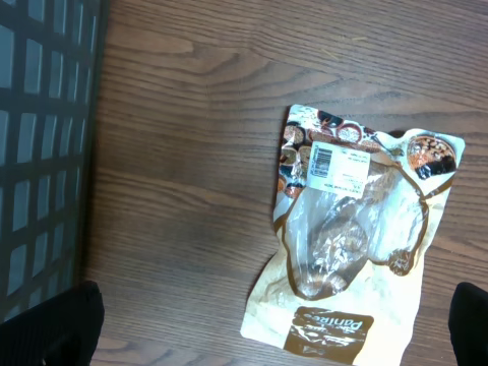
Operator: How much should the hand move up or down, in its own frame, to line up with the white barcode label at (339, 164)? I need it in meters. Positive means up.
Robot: -0.037
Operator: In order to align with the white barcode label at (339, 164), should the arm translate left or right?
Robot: right
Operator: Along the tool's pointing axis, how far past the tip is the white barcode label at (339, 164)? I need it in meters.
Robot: 0.191
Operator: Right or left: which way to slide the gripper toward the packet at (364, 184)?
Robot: right
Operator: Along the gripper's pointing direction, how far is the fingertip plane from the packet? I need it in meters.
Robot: 0.184
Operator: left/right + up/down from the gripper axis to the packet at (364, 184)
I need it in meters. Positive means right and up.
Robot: 0.079, -0.052
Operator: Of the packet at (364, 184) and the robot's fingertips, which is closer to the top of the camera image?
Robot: the packet at (364, 184)
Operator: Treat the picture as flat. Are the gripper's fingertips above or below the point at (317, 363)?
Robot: above
